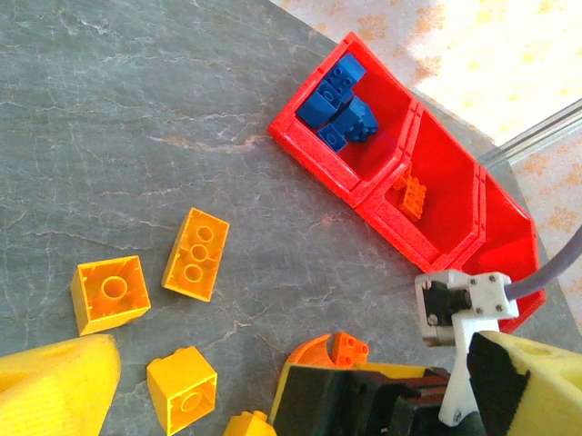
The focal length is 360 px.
Of the point at x=351, y=45 and the point at x=24, y=179, nearest the camera position is the point at x=24, y=179.
Measured in 3D, the distance from the point at x=24, y=179 to the point at x=114, y=108 is 9.3 centimetres.
From the lens, the point at x=89, y=340 is about 8.9 centimetres away.
The point at x=527, y=366 and the point at x=224, y=240 are 22.2 centimetres apart.
